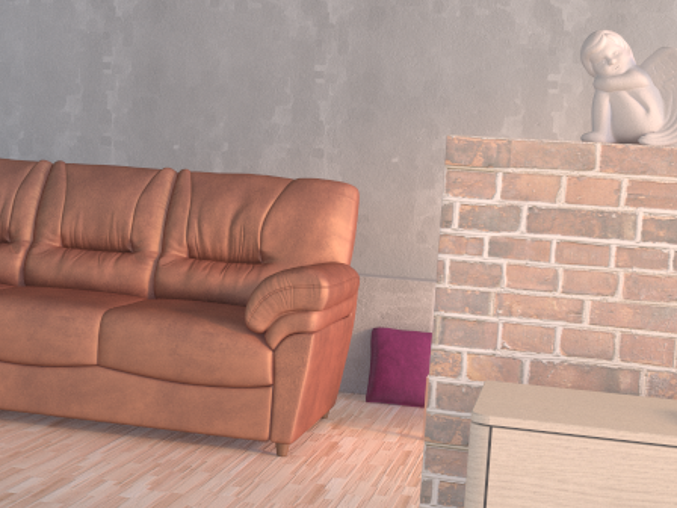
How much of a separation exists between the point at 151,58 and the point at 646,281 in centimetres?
428

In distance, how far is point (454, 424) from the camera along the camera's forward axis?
2.58 meters

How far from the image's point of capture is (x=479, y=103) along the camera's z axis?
617cm

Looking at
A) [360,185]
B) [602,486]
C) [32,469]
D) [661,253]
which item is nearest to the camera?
[602,486]

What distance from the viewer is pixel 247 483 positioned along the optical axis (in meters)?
4.18

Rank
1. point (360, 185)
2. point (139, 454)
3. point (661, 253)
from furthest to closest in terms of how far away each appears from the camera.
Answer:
1. point (360, 185)
2. point (139, 454)
3. point (661, 253)

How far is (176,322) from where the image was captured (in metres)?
4.65

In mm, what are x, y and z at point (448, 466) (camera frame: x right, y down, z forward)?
(203, 400, 2580)

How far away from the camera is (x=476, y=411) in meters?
2.13

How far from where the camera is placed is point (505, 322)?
255 centimetres

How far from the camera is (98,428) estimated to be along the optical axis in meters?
4.83

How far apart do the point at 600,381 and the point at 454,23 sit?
3860 mm

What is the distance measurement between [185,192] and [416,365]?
131 centimetres

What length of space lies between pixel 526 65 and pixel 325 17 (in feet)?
3.09

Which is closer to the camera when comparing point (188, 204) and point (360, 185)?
point (188, 204)

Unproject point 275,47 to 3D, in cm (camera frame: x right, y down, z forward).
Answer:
(-30, -97, 631)

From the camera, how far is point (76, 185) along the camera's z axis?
18.0 feet

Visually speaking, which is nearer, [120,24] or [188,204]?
[188,204]

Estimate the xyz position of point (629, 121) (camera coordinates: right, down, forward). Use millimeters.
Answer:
(531, -244, 2553)

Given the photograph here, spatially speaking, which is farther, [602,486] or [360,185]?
[360,185]

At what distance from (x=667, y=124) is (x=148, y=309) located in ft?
8.49

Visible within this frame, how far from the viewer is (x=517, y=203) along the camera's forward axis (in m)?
2.54

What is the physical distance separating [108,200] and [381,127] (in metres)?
1.45
